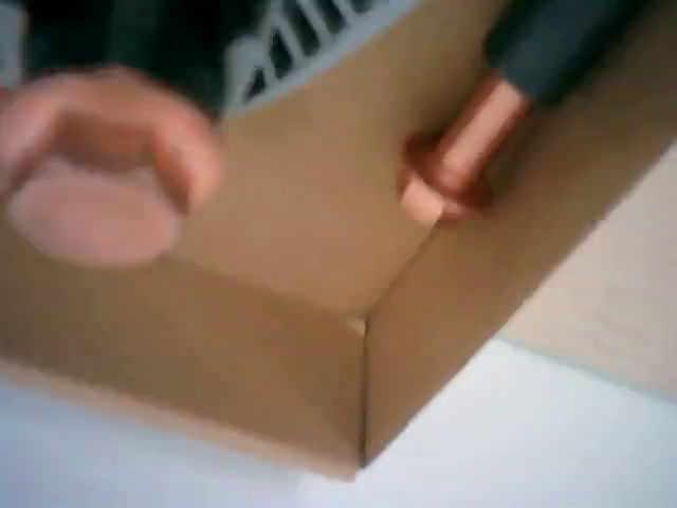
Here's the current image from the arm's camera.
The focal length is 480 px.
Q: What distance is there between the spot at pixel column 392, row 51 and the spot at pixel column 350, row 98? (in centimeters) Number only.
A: 1.9
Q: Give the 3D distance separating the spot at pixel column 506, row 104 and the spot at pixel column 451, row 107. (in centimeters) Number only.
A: 2.4
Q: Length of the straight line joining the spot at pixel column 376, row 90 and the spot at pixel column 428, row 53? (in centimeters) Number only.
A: 1.8
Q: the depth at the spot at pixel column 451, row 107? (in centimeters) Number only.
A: 14.8
